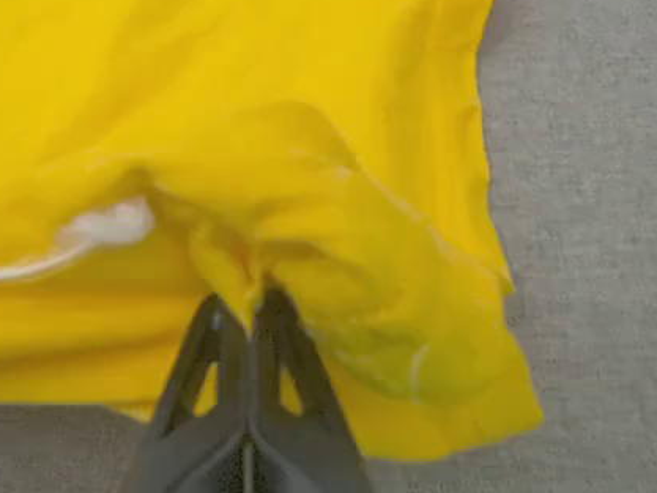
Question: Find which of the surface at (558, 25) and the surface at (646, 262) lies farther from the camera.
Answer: Looks like the surface at (558, 25).

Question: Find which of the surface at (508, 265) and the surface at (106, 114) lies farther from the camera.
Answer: Looks like the surface at (106, 114).

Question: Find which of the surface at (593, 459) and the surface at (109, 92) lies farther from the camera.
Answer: Looks like the surface at (109, 92).

